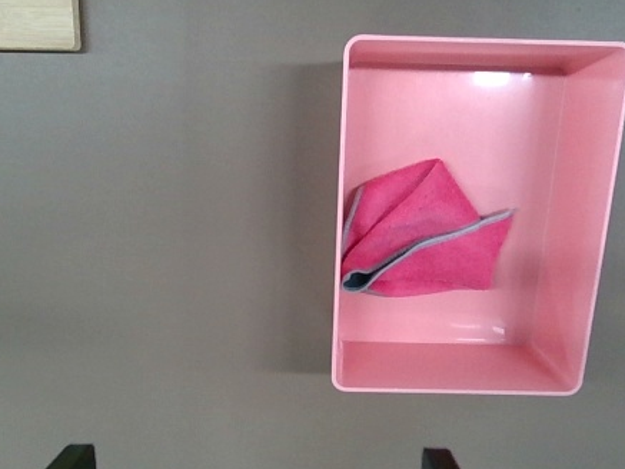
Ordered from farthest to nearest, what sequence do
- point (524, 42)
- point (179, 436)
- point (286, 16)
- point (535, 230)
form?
point (179, 436)
point (535, 230)
point (286, 16)
point (524, 42)

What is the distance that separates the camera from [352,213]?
0.58 m

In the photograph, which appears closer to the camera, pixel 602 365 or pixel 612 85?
pixel 612 85

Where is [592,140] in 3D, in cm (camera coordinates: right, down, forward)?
(25.9, -8.6, 51.8)

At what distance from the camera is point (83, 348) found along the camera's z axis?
2.013ft

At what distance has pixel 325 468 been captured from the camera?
25.58 inches

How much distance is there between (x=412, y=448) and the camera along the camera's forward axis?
0.65 m

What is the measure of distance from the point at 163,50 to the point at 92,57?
7.2cm

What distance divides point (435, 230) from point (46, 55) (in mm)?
429

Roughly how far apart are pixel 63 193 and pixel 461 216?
415mm

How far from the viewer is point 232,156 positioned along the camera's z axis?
57.5 cm

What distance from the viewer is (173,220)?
0.59m

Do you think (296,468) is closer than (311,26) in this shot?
No

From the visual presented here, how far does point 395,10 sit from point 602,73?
0.654 ft

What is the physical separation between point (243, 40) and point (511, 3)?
26.4 centimetres

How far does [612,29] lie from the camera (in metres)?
0.56

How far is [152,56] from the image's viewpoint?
0.55 meters

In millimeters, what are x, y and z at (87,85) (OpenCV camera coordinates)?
(-226, -150, 558)

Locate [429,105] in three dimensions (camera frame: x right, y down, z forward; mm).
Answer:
(119, -131, 570)

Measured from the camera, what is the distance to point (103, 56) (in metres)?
0.55

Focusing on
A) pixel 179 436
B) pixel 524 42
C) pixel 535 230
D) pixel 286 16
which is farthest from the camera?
pixel 179 436

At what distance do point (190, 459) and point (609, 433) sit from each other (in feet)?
1.63
